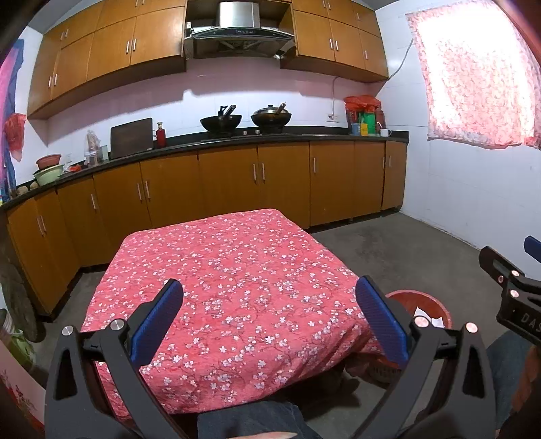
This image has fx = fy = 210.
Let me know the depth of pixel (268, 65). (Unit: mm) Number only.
1590
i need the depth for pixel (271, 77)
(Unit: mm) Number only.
1641
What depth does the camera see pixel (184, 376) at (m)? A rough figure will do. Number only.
0.20
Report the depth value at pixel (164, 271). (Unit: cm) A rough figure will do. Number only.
41
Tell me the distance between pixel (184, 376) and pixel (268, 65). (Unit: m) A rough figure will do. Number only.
2.18
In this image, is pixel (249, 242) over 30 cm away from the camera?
Yes
